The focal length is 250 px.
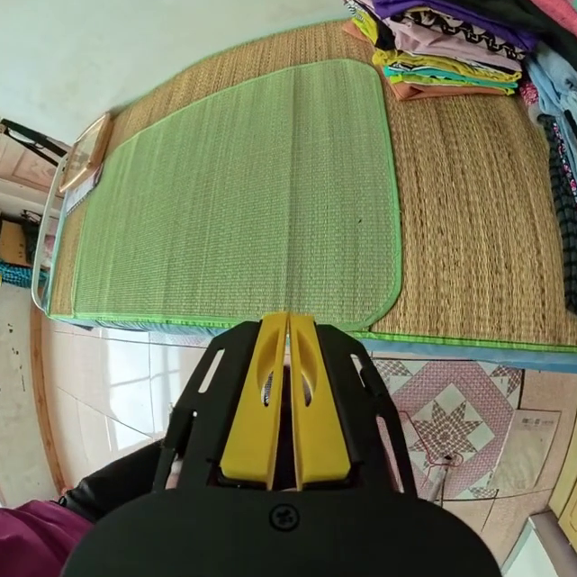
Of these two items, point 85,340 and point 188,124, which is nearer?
point 188,124

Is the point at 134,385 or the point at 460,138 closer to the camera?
the point at 460,138

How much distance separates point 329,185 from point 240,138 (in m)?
0.346

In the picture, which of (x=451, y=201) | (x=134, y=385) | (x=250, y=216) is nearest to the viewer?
(x=451, y=201)

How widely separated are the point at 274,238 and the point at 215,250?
173 mm

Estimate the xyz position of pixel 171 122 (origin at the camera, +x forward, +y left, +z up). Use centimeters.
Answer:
(85.0, 46.5, 68.4)

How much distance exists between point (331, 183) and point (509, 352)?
0.534 metres

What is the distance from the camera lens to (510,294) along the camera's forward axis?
1.274 ft

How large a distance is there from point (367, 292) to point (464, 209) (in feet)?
0.930

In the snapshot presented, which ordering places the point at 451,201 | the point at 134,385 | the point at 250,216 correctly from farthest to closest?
the point at 134,385 > the point at 250,216 > the point at 451,201

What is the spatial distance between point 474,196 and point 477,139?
6.66 inches

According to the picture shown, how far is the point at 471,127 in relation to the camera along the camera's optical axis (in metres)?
0.461

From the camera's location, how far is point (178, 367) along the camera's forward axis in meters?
1.459

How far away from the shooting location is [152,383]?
1.535m

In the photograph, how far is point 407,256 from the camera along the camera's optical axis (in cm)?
48.2

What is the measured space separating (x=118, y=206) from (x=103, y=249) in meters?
0.192

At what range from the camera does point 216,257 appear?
656mm

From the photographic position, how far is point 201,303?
0.649 meters

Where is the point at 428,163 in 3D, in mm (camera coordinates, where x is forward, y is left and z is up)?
(492, -316, 293)

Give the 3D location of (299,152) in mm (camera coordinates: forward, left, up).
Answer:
(613, -28, 354)

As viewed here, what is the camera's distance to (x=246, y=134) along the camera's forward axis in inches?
27.21

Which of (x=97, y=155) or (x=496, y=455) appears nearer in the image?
(x=496, y=455)

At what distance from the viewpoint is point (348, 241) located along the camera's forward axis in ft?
1.737
